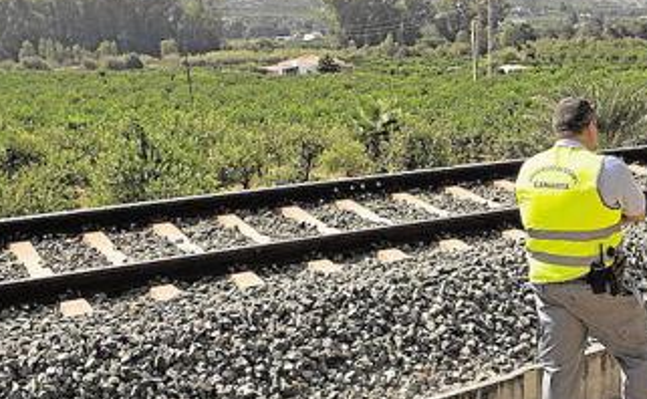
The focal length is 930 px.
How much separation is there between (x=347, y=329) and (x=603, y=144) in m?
9.75

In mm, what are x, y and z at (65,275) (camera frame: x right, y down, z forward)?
(-1708, 509, 6454)

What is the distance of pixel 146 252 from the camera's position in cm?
760

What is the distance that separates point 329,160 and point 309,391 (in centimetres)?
889

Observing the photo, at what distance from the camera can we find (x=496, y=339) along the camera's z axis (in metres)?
5.63

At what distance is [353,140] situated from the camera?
50.1 feet

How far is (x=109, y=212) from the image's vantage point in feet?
26.8

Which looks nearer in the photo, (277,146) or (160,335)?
(160,335)

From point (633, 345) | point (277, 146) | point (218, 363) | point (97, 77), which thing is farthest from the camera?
point (97, 77)

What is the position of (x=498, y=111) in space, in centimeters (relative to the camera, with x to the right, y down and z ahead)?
(472, -237, 2476)

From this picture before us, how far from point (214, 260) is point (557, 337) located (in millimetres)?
3096

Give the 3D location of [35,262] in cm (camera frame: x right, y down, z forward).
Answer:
(-216, 49, 734)

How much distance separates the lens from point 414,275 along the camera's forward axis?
6.31 meters

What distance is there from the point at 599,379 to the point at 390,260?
83.0 inches

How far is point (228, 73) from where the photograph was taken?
6875cm

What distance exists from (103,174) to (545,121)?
26.4 ft

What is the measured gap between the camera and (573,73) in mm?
43105

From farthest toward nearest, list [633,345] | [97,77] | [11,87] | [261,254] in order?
[97,77]
[11,87]
[261,254]
[633,345]

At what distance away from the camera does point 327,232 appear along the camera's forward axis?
756 cm

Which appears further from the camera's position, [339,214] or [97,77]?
[97,77]

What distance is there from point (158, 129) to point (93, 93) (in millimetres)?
27926

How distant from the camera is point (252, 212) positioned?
28.3 ft

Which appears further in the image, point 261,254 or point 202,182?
point 202,182
